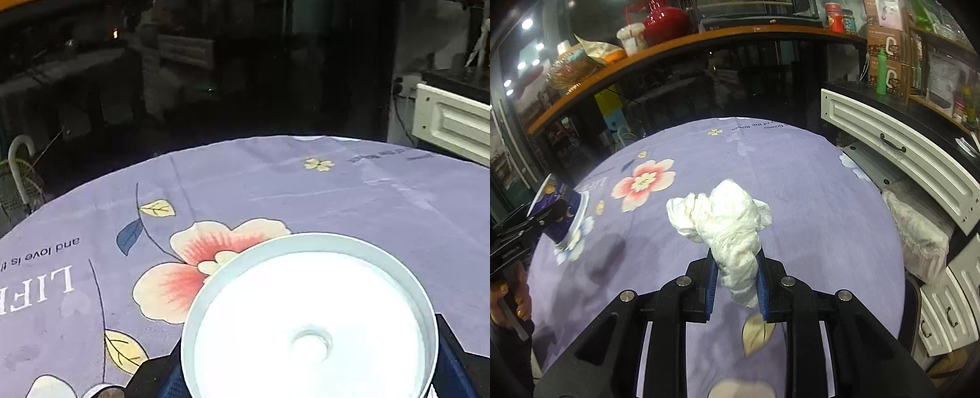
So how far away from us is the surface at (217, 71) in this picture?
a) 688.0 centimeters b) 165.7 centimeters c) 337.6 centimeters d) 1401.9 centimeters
b) 165.7 centimeters
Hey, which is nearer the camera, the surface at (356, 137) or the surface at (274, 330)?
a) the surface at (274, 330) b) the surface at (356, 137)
a) the surface at (274, 330)
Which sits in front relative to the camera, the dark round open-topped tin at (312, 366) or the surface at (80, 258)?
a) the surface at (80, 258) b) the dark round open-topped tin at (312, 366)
b) the dark round open-topped tin at (312, 366)
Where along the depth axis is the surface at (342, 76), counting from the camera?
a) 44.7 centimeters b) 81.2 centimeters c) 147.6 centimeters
c) 147.6 centimeters
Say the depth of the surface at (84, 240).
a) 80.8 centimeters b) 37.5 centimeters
b) 37.5 centimeters
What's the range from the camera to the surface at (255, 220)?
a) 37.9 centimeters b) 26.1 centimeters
a) 37.9 centimeters
